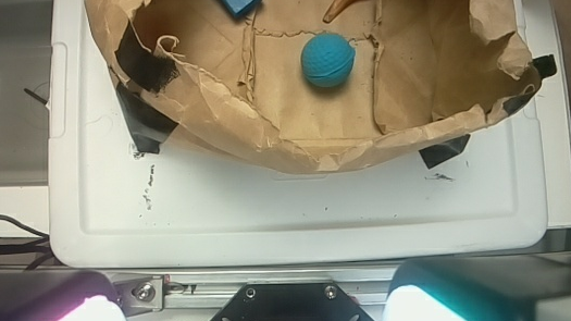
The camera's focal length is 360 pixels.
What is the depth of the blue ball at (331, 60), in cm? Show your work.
Actual size ≈ 4.0 cm
Opposite edges: (301, 60), (354, 60)
Apparent size = 354 - 301 = 53 px
Distance from the camera = focal length * actual size / apparent size = 360 * 4.0 / 53 = 27.2 cm
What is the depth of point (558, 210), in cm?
28.7
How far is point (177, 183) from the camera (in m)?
0.30
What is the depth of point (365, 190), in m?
0.29
